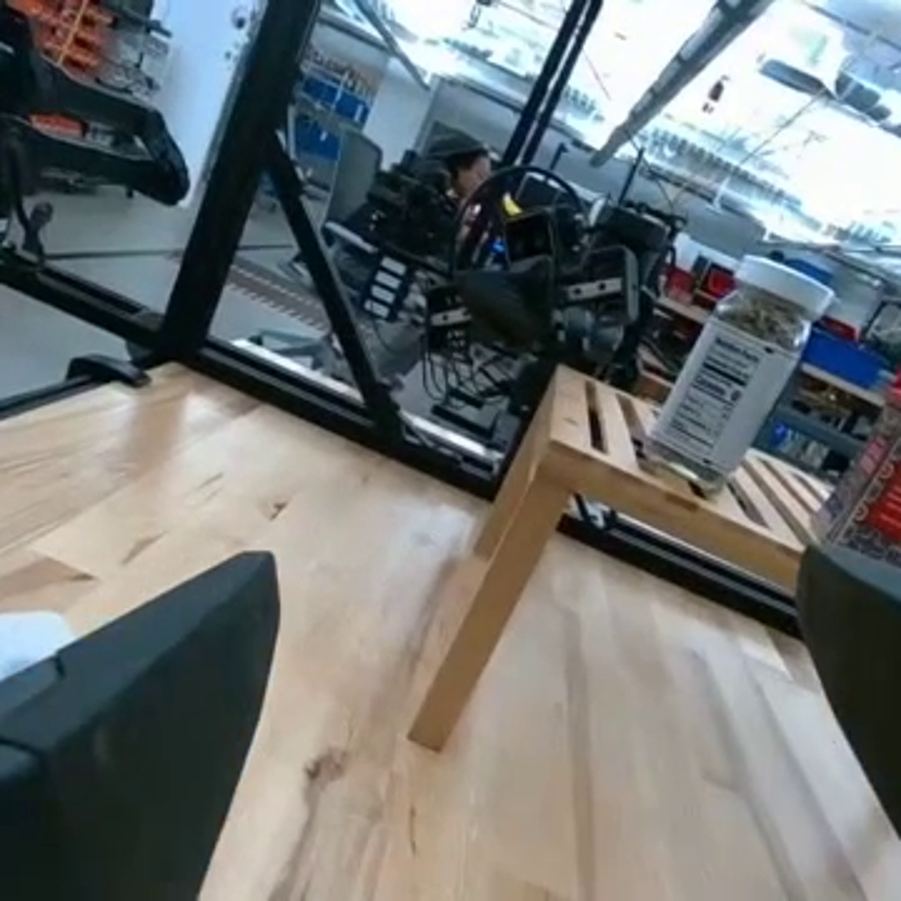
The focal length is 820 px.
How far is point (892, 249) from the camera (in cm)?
487.0
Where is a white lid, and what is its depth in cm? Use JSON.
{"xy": [764, 274], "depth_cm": 37.5}
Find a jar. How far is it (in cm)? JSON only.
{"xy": [742, 364], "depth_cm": 38.1}
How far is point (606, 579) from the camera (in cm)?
71.7
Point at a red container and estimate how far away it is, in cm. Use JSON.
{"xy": [887, 516], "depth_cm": 37.6}
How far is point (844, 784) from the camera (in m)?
0.541
